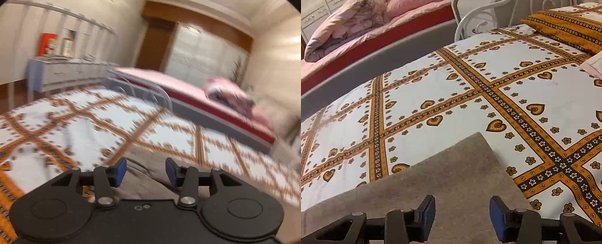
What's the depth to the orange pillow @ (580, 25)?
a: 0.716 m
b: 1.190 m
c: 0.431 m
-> c
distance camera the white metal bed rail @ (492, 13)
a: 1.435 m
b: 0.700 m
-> b
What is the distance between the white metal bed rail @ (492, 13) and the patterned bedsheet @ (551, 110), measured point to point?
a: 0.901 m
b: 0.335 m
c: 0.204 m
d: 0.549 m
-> d
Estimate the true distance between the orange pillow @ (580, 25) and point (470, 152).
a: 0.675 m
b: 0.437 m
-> b
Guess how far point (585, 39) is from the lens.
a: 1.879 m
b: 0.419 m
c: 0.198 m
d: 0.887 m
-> b
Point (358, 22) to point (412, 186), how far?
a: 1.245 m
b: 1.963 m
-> a
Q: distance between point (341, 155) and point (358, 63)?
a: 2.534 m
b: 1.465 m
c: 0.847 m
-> c
